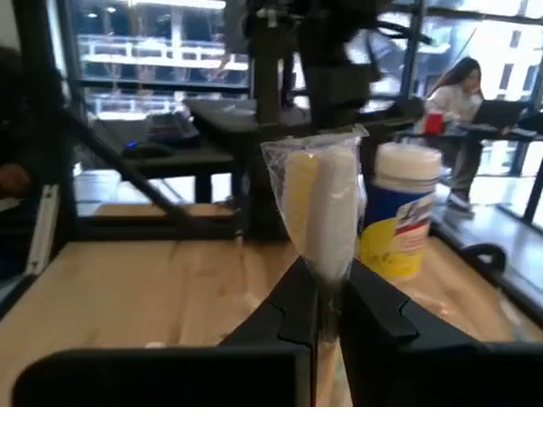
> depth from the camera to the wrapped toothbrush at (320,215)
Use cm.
8.9 cm
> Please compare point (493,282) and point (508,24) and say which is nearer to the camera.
point (493,282)
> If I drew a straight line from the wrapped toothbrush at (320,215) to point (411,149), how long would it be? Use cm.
51.7 cm
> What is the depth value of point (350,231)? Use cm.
8.9 cm
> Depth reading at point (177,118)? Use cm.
133.6 cm
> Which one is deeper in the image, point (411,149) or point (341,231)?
point (411,149)
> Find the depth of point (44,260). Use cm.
59.3 cm
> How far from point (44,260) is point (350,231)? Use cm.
63.4 cm
